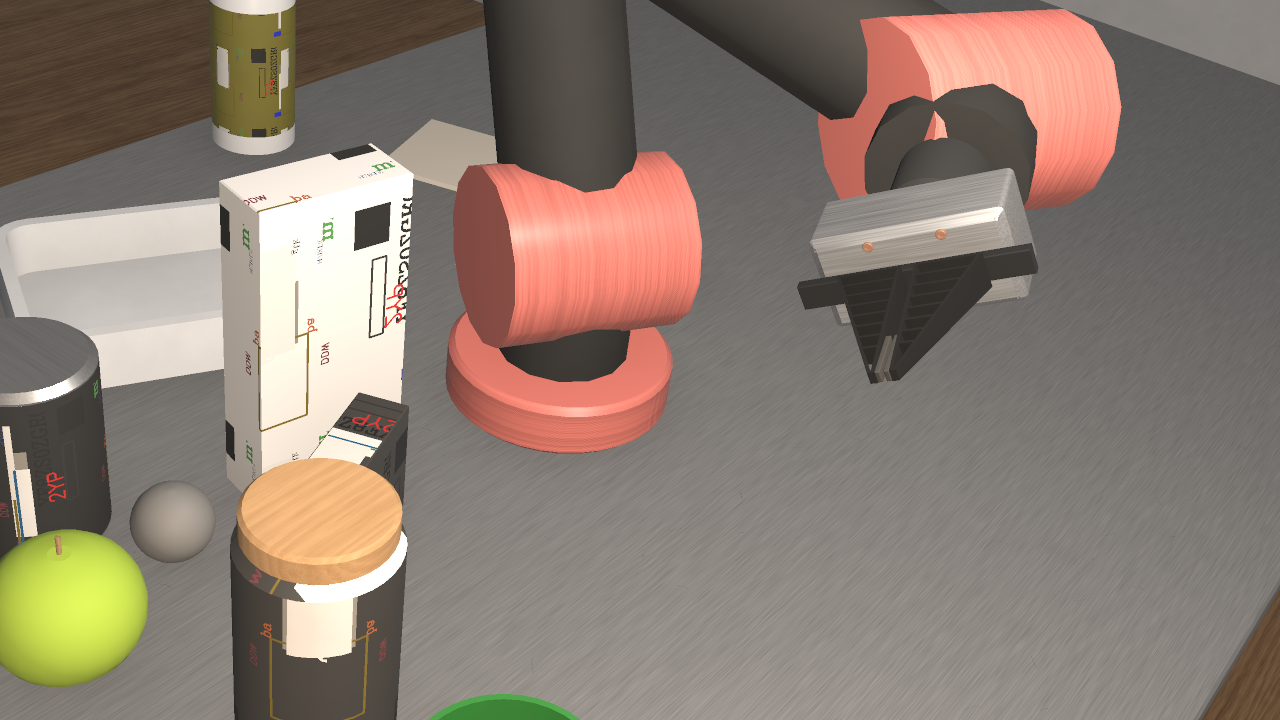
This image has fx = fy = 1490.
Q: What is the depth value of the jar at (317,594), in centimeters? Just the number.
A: 60
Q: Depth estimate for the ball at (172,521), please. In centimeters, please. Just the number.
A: 76
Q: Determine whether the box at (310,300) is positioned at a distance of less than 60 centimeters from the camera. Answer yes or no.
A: no
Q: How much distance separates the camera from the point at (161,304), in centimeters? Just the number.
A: 97
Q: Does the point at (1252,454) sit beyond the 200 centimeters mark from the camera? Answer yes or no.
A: no
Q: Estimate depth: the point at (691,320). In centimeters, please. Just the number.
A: 105
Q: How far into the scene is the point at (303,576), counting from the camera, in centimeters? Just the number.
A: 60
